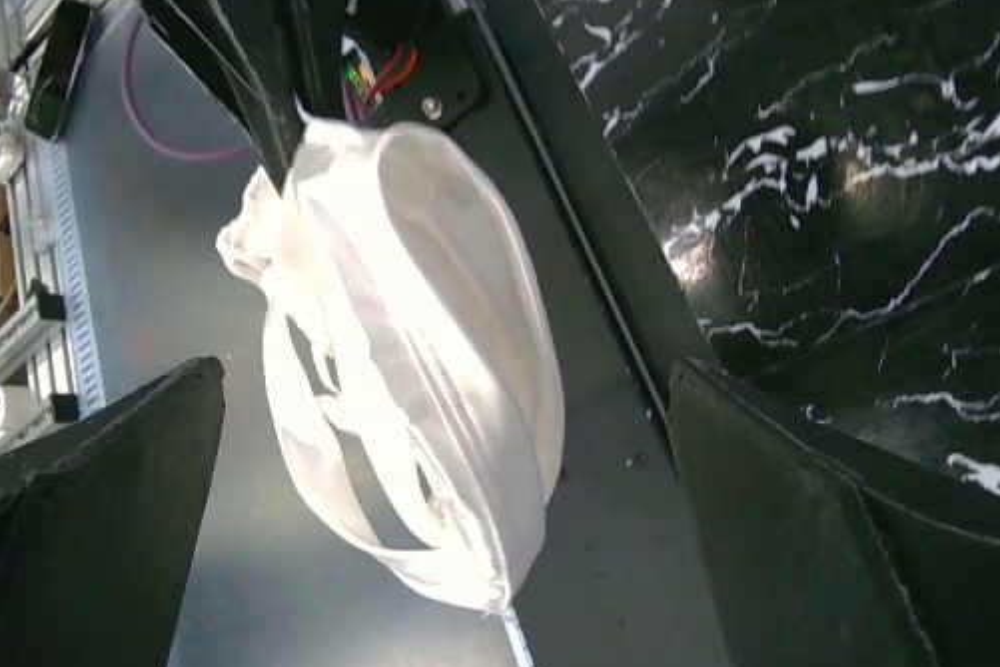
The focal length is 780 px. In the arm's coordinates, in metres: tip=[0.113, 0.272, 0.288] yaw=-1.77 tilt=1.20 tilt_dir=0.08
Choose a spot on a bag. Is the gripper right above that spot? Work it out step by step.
Bag: at (390, 248)
Going straight down, the gripper lands at: (526, 386)
Error right in the picture ≈ -0.015 m
Error up in the picture ≈ 0.028 m
Picture right, in the arm's axes = (cos(yaw), sin(yaw)) = (cos(-1.77), sin(-1.77)) = (-0.198, -0.980)
Picture up, in the arm's axes = (-sin(yaw), cos(yaw)) = (0.980, -0.198)
Move = error right × picture right + error up × picture up = -0.015 × (-0.198, -0.980) + 0.028 × (0.980, -0.198) = (0.030, 0.009) m
New position = tip + move = (0.113, 0.272) + (0.030, 0.009) = (0.143, 0.281) m
Length of the move = √(0.030² + 0.009²) = 0.031 m
Lined up (within 0.02 m)? 0.031 ≥ 0.02, so no
